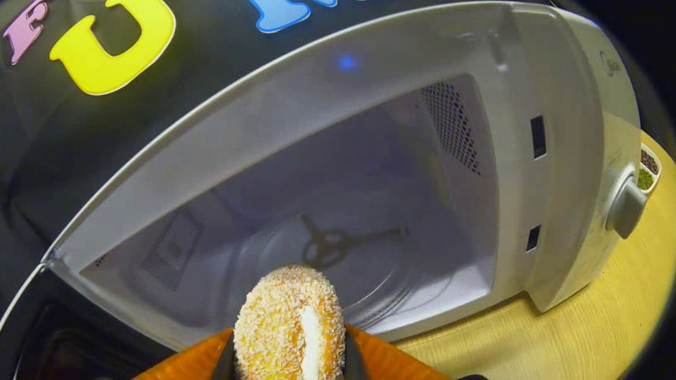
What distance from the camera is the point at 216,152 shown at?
87mm

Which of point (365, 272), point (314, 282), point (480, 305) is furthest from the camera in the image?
point (365, 272)

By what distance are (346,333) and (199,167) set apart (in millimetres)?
118

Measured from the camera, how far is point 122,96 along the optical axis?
36.7 cm

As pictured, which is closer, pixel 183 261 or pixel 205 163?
pixel 205 163

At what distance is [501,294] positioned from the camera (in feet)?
0.56

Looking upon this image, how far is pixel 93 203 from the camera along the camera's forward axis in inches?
3.35

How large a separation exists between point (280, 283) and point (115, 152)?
1.834 feet

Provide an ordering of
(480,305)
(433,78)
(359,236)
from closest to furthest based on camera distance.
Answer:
1. (433,78)
2. (480,305)
3. (359,236)

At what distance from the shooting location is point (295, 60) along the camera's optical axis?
2.89 inches

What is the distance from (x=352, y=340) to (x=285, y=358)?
0.127 ft

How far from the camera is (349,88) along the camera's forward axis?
81 mm

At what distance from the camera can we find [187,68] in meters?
0.38

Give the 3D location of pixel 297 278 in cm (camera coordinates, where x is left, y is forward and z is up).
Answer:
(2.0, 12.7, -5.2)

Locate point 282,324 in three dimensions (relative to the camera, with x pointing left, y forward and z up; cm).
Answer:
(2.3, 10.2, -6.9)

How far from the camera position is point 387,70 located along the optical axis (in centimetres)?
7.9

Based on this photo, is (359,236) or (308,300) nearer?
(308,300)

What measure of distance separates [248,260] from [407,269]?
0.650 ft

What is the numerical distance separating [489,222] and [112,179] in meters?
0.20

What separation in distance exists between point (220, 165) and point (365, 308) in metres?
0.18

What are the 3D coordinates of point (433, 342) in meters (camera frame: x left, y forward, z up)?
(-0.094, 0.186, -0.146)

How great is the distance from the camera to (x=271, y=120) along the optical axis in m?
0.08

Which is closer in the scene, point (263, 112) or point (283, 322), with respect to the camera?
point (263, 112)
